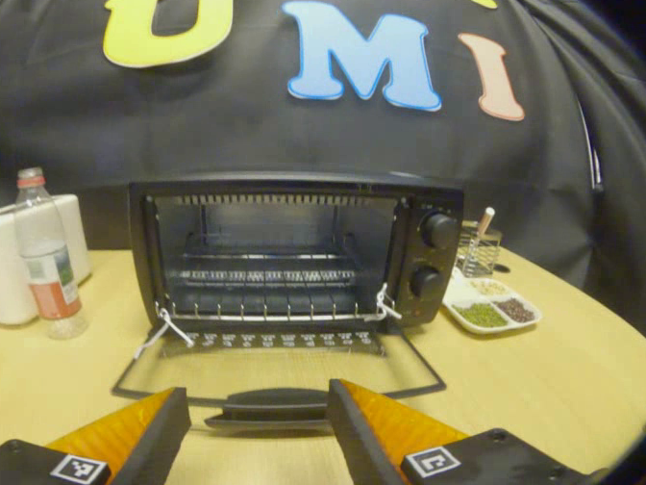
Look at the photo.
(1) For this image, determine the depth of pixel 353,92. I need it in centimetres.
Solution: approx. 59.0 cm
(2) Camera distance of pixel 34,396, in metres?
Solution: approx. 0.158 m
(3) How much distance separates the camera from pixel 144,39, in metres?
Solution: approx. 0.440 m
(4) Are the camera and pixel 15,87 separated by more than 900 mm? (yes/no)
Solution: no
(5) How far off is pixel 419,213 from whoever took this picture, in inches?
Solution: approx. 11.7 in
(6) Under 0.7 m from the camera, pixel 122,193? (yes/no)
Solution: yes
